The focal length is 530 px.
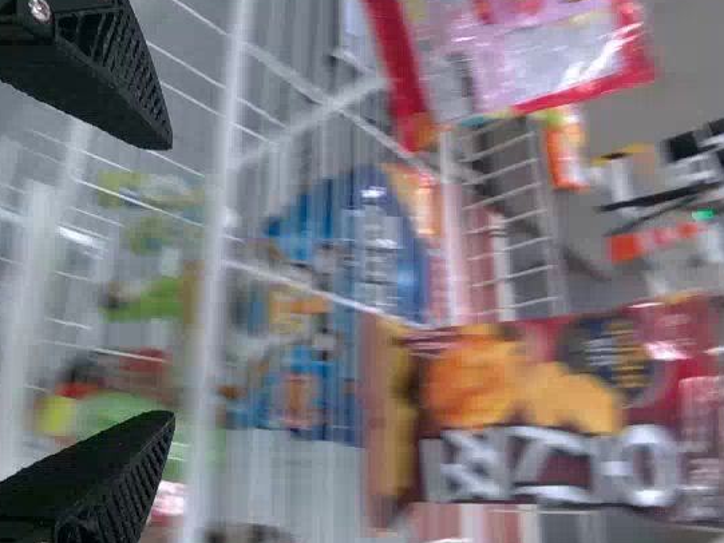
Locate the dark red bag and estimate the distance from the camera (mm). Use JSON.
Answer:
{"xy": [552, 408], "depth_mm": 329}

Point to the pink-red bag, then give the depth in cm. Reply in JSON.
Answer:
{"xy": [510, 39], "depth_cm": 44.9}

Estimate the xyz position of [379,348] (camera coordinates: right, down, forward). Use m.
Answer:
(0.013, 0.056, 0.383)

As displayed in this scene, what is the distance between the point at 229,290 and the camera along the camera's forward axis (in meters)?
0.515

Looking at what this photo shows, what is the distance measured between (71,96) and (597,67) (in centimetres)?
43.4

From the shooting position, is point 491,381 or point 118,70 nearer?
point 118,70

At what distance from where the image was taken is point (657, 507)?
0.312m

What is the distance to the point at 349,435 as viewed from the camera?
435 millimetres

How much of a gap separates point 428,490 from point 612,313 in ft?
0.562

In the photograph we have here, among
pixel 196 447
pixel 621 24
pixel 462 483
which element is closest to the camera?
pixel 196 447

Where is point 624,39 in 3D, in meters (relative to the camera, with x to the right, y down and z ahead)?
(0.222, -0.197, 0.436)

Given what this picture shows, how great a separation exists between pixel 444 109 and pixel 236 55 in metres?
0.197

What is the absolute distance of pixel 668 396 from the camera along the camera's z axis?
327 millimetres

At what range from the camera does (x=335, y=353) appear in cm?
46.0

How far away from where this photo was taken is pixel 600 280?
1495 millimetres

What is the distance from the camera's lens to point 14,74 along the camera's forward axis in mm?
125

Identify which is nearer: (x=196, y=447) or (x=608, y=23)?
(x=196, y=447)

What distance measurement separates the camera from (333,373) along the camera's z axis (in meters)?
0.454

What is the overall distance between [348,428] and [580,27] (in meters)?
0.391
